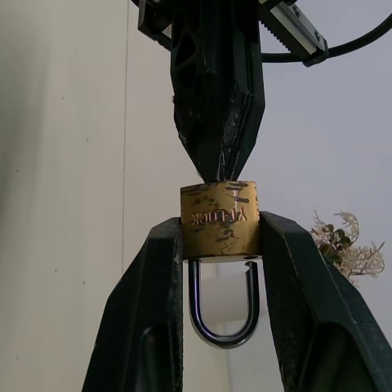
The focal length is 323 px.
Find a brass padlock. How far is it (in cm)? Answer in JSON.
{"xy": [220, 216], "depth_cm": 9.3}
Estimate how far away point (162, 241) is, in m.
0.080
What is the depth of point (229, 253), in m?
0.091
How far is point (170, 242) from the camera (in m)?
0.080
